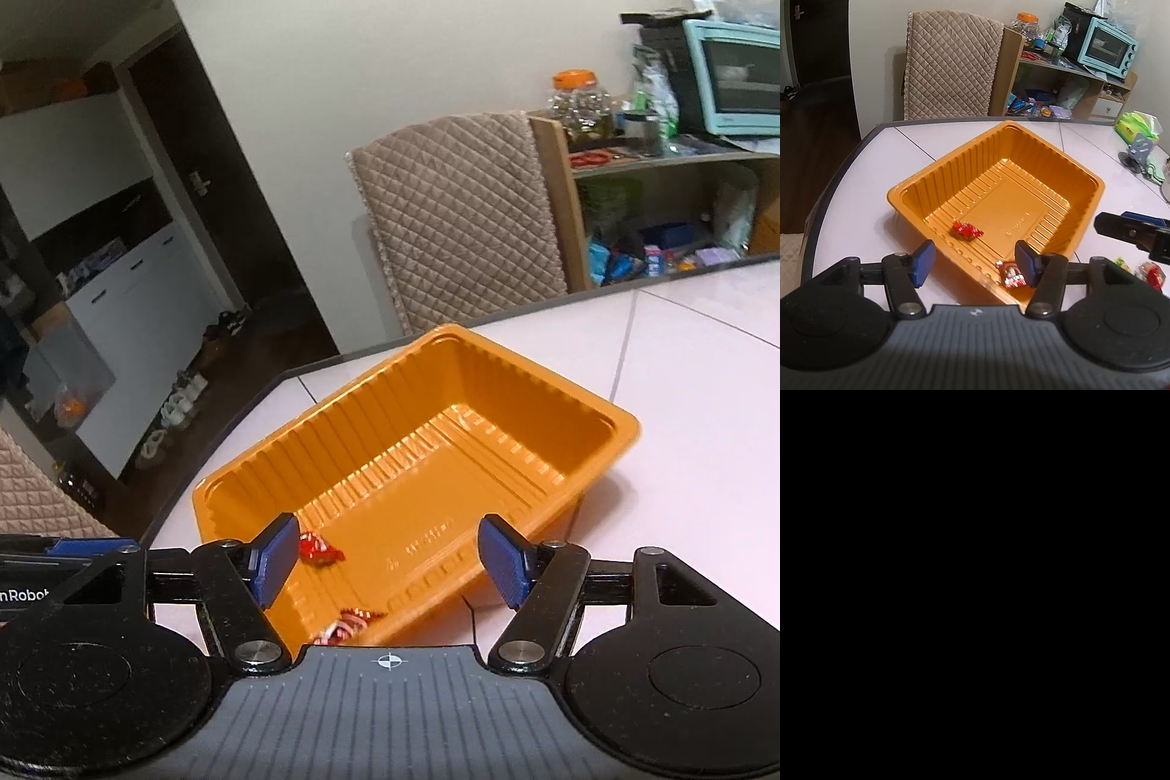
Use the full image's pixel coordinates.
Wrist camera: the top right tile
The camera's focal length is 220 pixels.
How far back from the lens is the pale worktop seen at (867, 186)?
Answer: I'd estimate 33.9 cm.
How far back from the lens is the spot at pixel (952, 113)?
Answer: I'd estimate 109.2 cm.
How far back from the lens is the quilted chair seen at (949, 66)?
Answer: I'd estimate 90.3 cm.
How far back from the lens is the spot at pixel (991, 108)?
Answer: I'd estimate 111.0 cm.
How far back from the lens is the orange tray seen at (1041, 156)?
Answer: I'd estimate 38.7 cm.
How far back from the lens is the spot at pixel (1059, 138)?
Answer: I'd estimate 52.9 cm.
